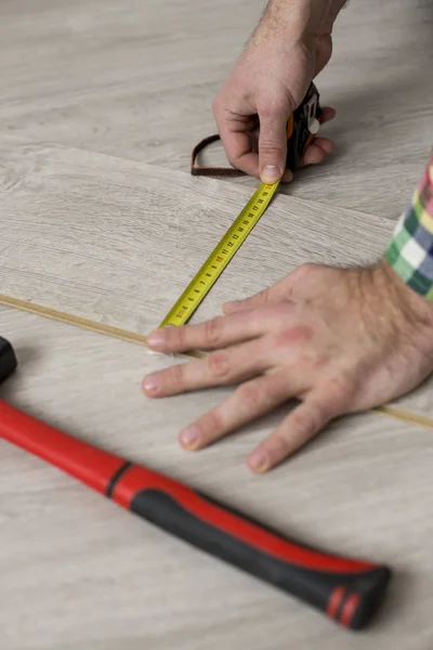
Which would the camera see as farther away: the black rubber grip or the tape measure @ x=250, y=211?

It's the tape measure.

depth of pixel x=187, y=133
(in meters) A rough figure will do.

Pixel x=187, y=133 sits about 0.83 m away.

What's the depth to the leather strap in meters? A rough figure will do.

About 0.78 m.

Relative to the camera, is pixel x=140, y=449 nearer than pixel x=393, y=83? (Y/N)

Y

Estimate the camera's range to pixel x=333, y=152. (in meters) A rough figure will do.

0.80 m or so.

